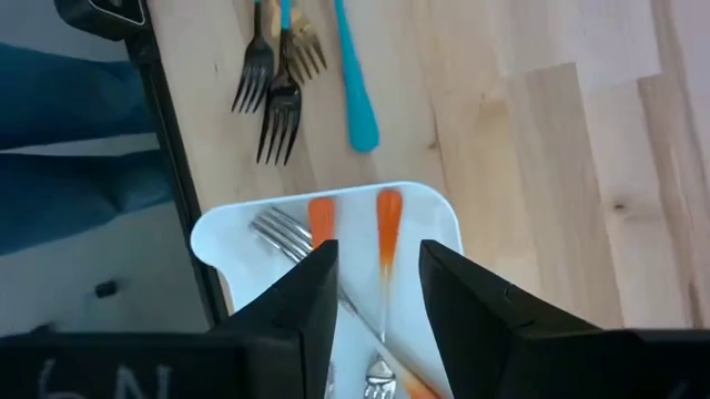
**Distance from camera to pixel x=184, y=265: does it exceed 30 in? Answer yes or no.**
yes

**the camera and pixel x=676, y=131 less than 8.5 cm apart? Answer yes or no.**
no

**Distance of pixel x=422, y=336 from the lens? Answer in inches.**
9.9 in

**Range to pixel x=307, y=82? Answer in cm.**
25.2 cm

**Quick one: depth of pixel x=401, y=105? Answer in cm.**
24.2 cm

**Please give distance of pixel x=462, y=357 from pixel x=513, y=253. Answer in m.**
0.180 m

